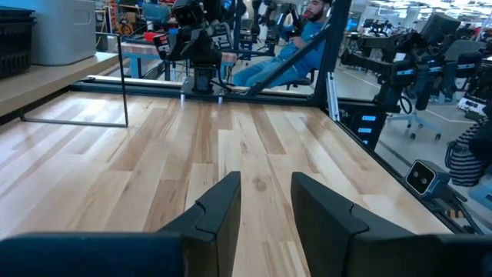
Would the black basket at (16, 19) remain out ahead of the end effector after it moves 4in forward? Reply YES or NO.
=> YES
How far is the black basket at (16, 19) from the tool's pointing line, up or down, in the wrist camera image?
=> up: 3.4in
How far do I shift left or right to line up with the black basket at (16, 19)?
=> left: 10.1in
